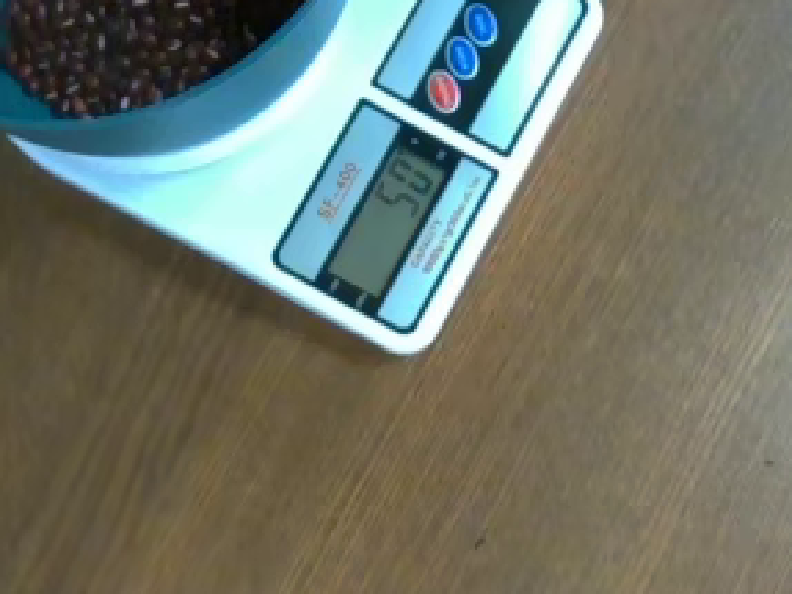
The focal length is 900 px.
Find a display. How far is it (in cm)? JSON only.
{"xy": [412, 178], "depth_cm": 31.8}
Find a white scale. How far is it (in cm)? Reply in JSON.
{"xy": [343, 200], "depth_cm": 31.5}
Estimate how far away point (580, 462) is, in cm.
31.7
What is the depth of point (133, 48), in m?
0.302
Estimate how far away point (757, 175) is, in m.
0.330
